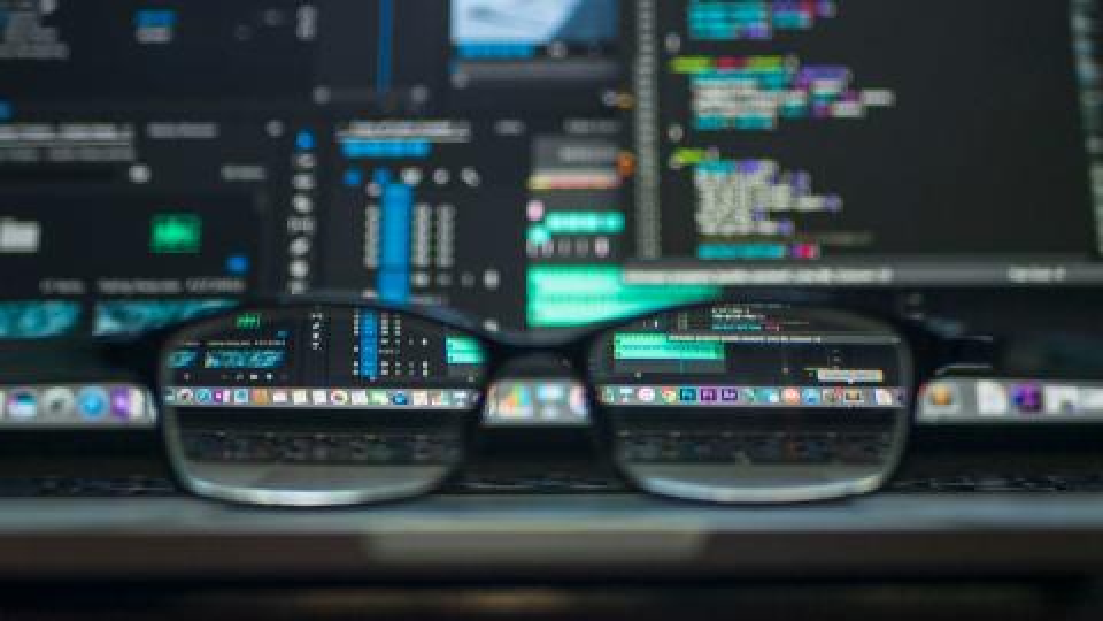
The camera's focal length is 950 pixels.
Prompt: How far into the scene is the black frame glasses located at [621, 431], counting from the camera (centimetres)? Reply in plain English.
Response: From where the picture was taken, the black frame glasses located at [621, 431] is about 16.8 centimetres away.

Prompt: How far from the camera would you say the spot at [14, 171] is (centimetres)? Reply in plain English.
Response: The spot at [14, 171] appears at a camera distance of 20.9 centimetres.

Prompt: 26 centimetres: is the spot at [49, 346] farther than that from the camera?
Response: No.

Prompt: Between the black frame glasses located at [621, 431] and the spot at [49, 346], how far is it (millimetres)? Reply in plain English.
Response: The Euclidean distance from the spot at [49, 346] to the black frame glasses located at [621, 431] measures 119 millimetres.

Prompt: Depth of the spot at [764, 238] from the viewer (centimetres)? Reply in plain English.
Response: From where the picture was taken, the spot at [764, 238] is about 20.5 centimetres away.

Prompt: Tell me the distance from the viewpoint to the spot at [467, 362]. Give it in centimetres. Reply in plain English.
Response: Seen from the camera, the spot at [467, 362] lies at a depth of 16.7 centimetres.

